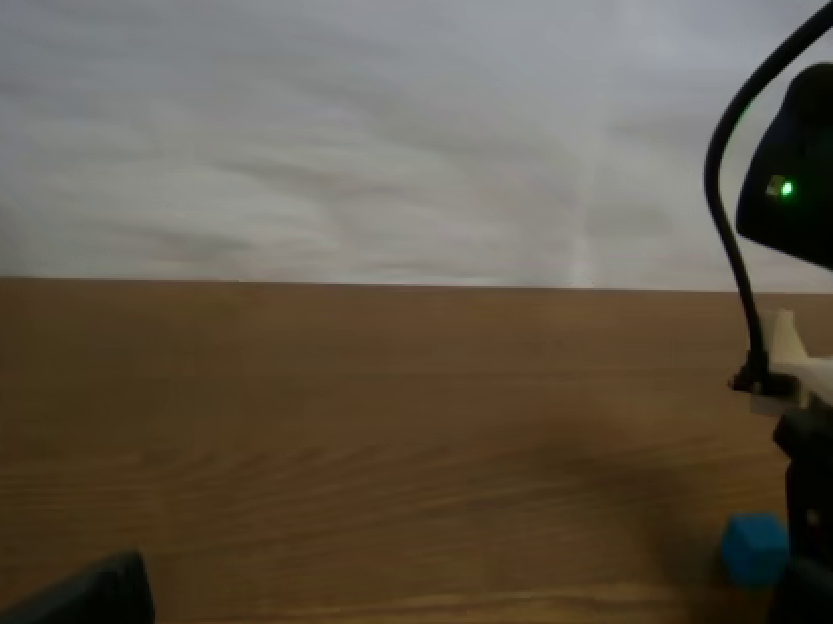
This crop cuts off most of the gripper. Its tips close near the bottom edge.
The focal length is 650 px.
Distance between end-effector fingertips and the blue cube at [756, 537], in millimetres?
Measured at the fingertips, my distance to the blue cube at [756, 537] is 294 millimetres.

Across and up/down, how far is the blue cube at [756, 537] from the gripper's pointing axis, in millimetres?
In gripper coordinates, pointing the fingers straight at the blue cube at [756, 537] calls for a shift of 146 millimetres right and 160 millimetres down.

